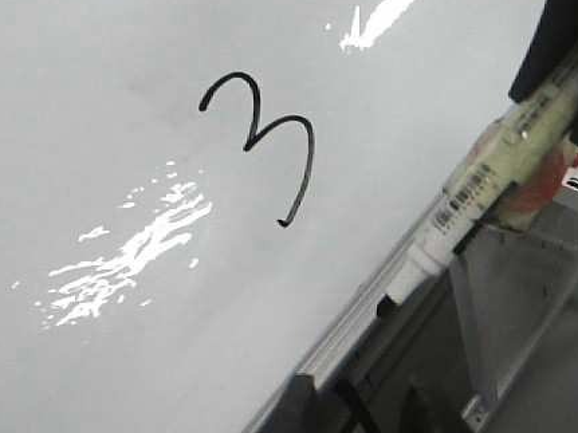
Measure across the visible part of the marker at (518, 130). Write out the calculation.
True size ≈ 1.7 cm
Opposite edges: (503, 116), (545, 156)
Size in pixels = √((545 - 503)² + (156 - 116)²) = 58 px
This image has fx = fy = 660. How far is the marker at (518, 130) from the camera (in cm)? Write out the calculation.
Distance from the camera = focal length · true size / size in pixels = 660 · 1.7 / 58 = 19.3 cm
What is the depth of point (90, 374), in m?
0.293
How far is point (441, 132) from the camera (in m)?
0.398
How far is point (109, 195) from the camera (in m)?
0.302
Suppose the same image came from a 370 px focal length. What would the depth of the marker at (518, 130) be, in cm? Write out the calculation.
Distance from the camera = focal length · true size / size in pixels = 370 · 1.7 / 58 = 10.8 cm
